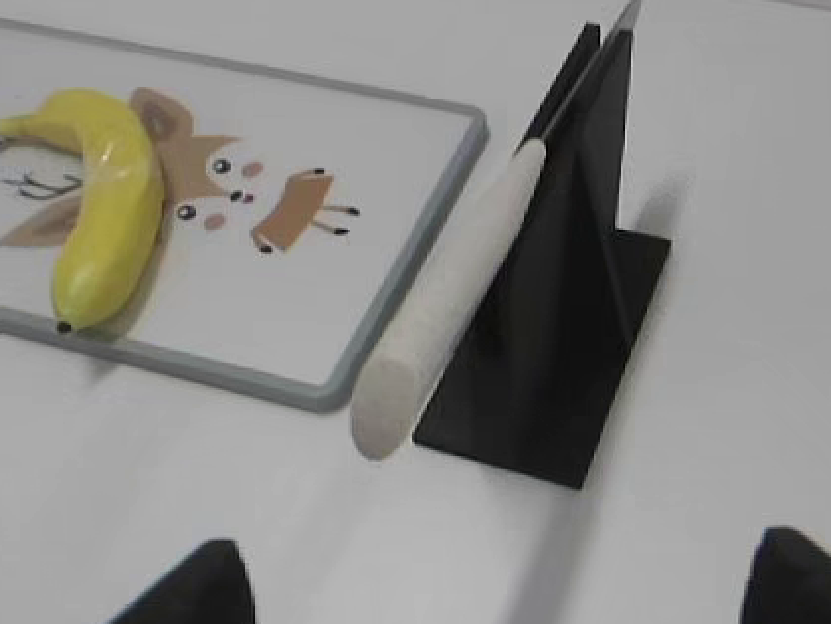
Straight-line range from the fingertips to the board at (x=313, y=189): 43.1 centimeters.
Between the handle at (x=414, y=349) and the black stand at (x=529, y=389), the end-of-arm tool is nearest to the handle.
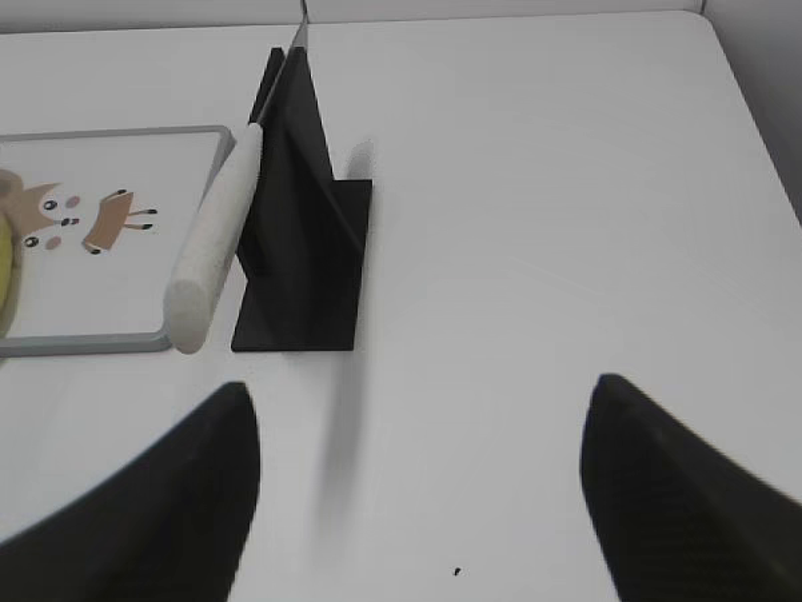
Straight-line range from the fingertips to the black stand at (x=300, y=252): 29.4 centimeters.
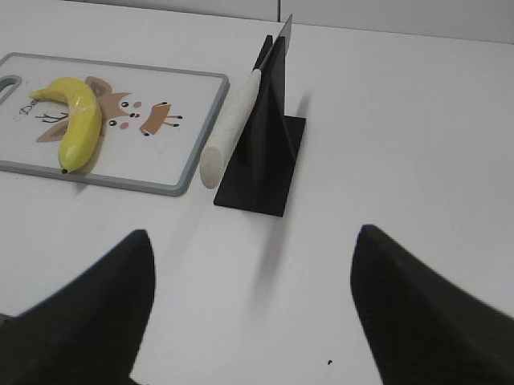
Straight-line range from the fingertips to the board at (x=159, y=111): 43.7 centimeters.
